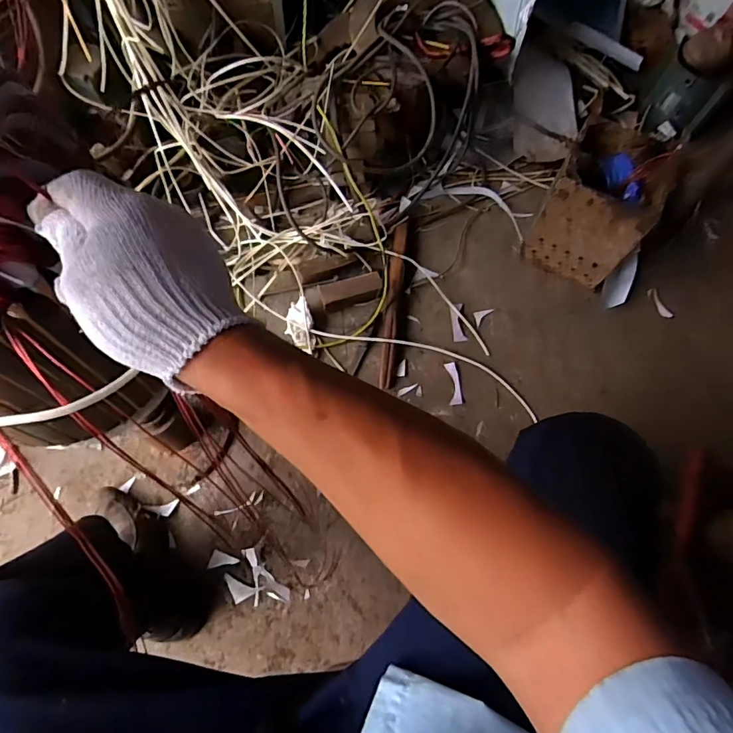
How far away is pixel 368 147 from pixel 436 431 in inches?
35.43

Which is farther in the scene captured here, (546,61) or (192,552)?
(546,61)

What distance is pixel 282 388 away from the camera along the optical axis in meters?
0.246

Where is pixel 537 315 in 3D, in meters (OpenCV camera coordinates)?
(0.368, -0.109, 1.051)

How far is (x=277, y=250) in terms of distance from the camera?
1.008m

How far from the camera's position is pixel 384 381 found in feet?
3.145

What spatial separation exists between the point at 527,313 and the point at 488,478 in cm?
86.8

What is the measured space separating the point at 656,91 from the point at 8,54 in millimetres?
1436

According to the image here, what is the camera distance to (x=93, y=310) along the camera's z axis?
239 mm

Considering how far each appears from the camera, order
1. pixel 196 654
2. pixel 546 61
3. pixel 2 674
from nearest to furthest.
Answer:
pixel 2 674 < pixel 196 654 < pixel 546 61

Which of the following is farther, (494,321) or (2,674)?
(494,321)

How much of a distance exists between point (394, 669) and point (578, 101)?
1.246 meters

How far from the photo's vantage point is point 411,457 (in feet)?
0.829

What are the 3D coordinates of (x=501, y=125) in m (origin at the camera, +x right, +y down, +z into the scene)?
(0.331, -0.591, 1.195)

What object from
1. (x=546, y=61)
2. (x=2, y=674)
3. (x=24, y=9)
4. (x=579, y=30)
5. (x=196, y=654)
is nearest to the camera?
(x=2, y=674)

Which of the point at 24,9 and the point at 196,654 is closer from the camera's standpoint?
the point at 196,654

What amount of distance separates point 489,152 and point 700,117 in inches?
20.36

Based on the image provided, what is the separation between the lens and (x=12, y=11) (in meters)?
0.869

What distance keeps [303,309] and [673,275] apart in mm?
808

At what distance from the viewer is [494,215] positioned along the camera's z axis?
113.5 centimetres

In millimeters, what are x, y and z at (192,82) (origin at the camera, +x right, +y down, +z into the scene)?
(-358, -582, 1002)

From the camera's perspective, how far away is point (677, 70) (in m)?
1.201

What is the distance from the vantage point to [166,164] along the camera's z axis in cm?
93.7
